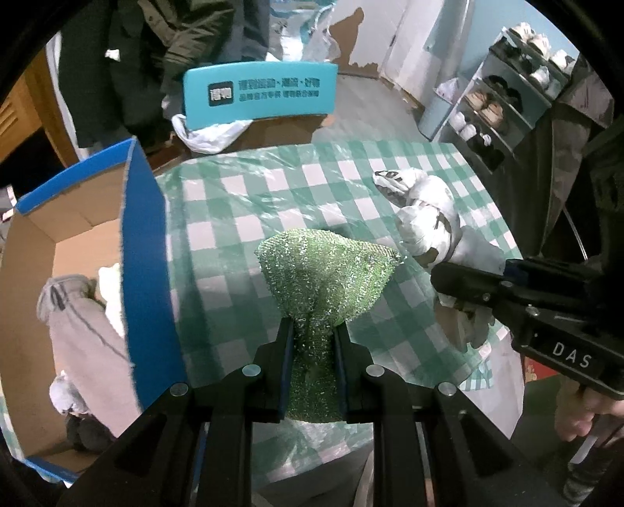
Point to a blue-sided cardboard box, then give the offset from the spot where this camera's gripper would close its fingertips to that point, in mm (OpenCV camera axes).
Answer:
[144, 250], offset (-142, -46, 39)

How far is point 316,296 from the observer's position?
116 millimetres

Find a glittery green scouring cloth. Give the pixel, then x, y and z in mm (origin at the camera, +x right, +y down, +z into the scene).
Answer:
(328,269), at (9, 3, 124)

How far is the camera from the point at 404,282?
0.995 feet

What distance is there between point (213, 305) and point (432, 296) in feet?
0.911

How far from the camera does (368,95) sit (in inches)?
48.93

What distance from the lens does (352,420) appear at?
0.065m

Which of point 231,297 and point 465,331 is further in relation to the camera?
point 231,297

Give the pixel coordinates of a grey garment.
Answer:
(78, 332)

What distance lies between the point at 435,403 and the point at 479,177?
1255 millimetres

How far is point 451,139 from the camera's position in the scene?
38.59 inches

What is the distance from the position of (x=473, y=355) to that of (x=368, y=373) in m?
0.271

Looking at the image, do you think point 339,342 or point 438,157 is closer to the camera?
point 339,342

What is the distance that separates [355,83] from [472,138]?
0.924 metres

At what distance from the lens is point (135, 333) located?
11.7 cm

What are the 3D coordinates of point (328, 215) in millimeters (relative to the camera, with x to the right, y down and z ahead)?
(25, -65, 318)

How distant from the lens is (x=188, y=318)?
0.216 meters

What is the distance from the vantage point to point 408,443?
0.147 ft

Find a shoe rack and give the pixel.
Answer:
(503, 101)

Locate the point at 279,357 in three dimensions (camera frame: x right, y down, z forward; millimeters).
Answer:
(-12, 37, 88)

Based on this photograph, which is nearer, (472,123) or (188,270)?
(188,270)
